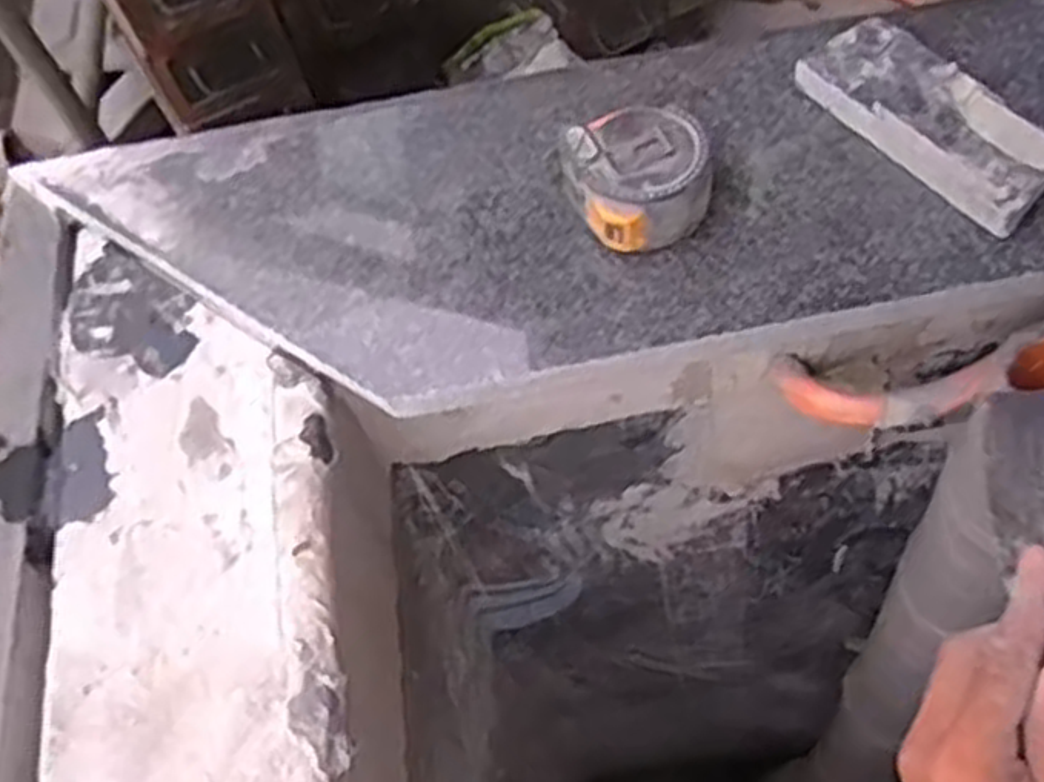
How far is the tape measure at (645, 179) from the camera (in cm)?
53.1
